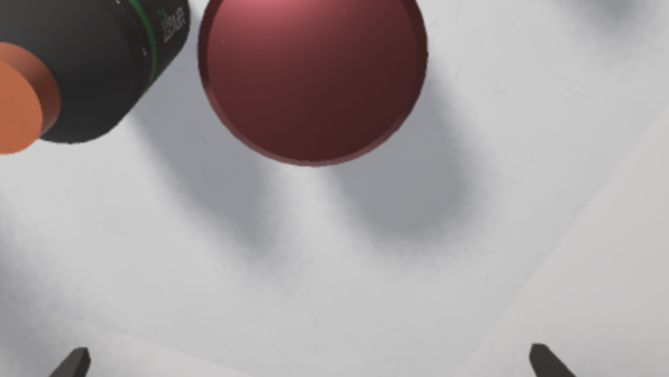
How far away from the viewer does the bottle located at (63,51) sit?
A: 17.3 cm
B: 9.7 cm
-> A
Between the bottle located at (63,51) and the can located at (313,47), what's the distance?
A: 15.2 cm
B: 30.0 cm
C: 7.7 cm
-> C
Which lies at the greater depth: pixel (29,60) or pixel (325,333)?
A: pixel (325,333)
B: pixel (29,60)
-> A
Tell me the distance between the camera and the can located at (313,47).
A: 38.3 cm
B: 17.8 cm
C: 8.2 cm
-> B
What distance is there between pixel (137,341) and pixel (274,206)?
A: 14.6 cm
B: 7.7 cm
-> A
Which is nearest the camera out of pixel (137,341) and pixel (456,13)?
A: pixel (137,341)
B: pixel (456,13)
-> B
